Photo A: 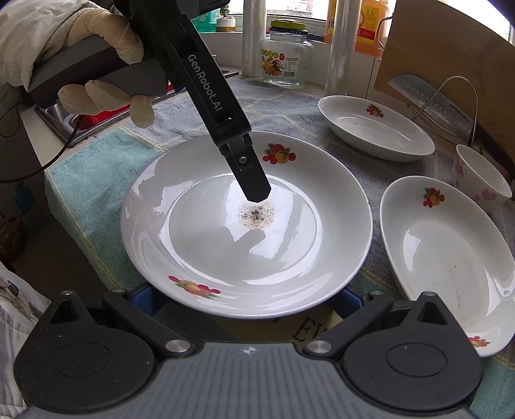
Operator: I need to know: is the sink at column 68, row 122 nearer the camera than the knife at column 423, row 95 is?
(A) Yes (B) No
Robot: (B) No
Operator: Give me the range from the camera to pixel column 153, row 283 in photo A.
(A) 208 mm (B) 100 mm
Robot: (B) 100 mm
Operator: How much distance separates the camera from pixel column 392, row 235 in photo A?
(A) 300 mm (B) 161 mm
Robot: (B) 161 mm
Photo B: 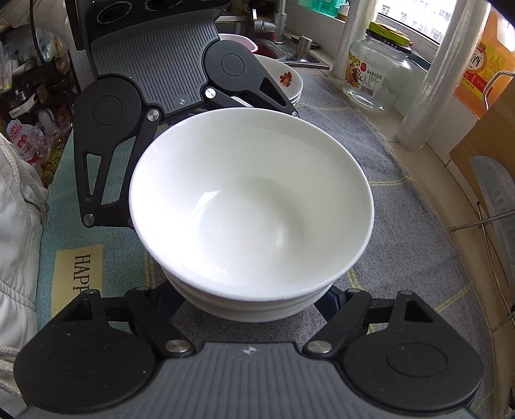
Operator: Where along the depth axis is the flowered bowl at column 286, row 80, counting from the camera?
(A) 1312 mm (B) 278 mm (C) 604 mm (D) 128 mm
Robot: (B) 278 mm
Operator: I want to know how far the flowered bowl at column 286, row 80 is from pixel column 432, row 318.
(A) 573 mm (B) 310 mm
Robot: (B) 310 mm
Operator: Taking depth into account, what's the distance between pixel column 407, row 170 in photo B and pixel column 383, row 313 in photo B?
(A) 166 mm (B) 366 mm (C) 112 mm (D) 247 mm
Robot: (D) 247 mm
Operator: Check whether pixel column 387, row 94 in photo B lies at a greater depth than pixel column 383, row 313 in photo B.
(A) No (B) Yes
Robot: (B) Yes
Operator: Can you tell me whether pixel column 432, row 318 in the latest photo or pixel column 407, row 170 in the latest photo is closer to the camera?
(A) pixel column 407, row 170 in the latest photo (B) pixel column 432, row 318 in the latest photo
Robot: (B) pixel column 432, row 318 in the latest photo
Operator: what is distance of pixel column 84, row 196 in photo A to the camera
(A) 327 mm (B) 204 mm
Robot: (B) 204 mm
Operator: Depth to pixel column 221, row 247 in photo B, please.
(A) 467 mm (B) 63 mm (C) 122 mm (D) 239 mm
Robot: (C) 122 mm
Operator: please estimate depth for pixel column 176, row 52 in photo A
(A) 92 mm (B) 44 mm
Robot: (A) 92 mm
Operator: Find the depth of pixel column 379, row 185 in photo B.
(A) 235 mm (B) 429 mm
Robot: (A) 235 mm
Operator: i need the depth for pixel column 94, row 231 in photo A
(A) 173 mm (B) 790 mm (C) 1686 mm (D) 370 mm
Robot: (A) 173 mm
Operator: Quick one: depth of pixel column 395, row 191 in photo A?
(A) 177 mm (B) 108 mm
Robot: (A) 177 mm
